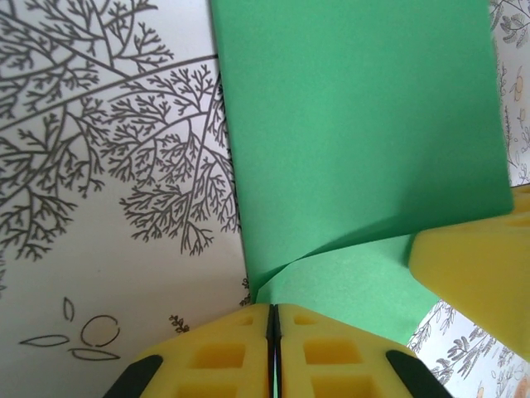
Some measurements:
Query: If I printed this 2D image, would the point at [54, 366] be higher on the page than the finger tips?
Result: no
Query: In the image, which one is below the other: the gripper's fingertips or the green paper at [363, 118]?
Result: the gripper's fingertips
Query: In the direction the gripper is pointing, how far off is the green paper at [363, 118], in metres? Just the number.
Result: 0.035
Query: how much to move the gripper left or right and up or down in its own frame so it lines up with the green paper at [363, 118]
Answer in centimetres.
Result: right: 2.9, then up: 5.0
